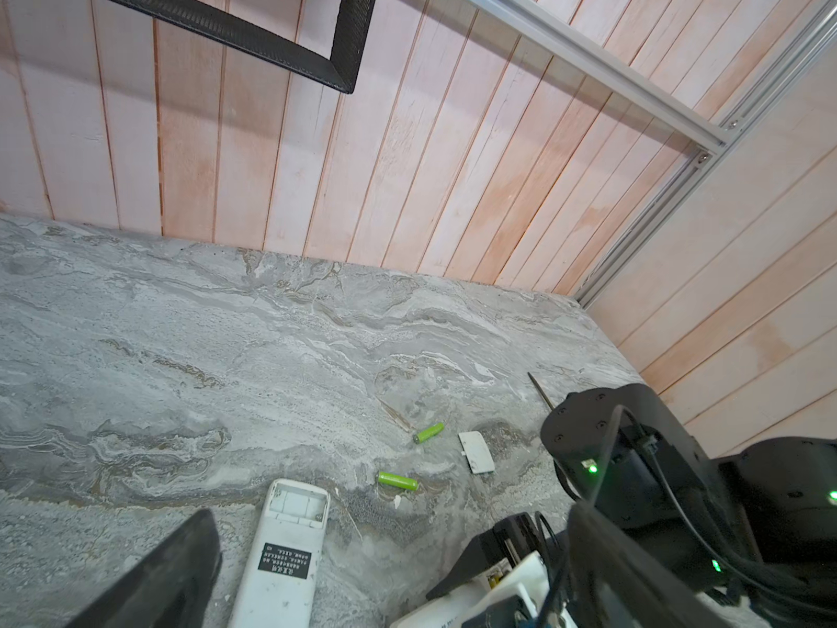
Assuming x increases rightward, does the long white remote control have a larger x-coordinate than the image's centre pixel?
=> No
Gripper's leading side when heading for the long white remote control, camera view: right or left?
=> Left
